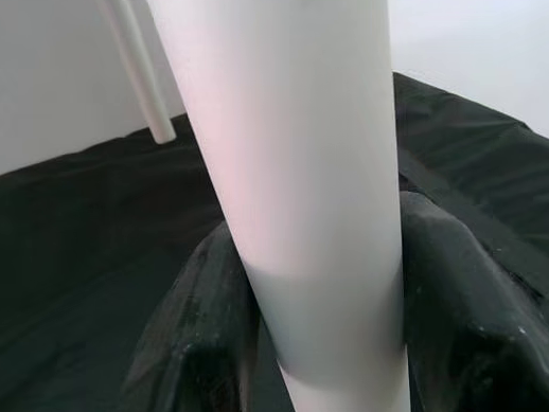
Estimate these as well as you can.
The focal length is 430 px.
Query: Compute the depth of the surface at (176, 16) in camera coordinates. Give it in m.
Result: 0.056 m.
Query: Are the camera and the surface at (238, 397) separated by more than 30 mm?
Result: Yes.
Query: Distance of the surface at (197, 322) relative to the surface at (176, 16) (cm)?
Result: 4.2 cm.
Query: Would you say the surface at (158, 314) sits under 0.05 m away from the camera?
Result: No.
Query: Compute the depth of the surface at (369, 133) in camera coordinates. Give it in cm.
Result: 5.9 cm.
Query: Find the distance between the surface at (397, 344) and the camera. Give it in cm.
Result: 8.0 cm.
